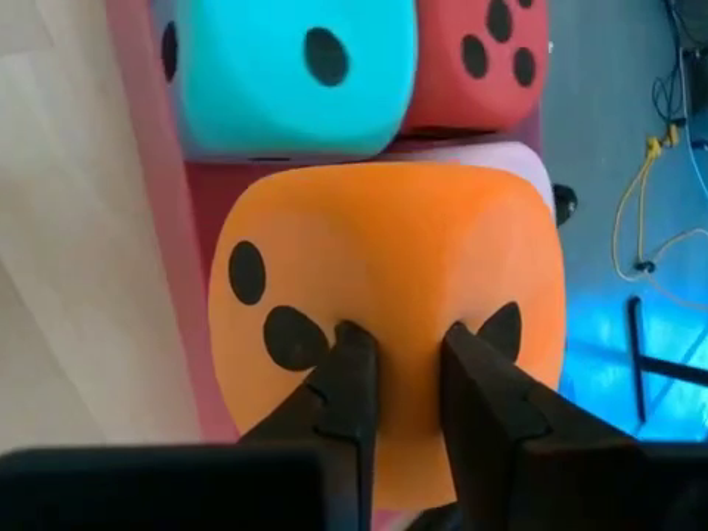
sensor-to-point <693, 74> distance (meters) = 2.49
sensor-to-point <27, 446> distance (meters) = 0.17
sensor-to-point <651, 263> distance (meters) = 2.44
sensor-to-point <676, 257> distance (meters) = 2.64
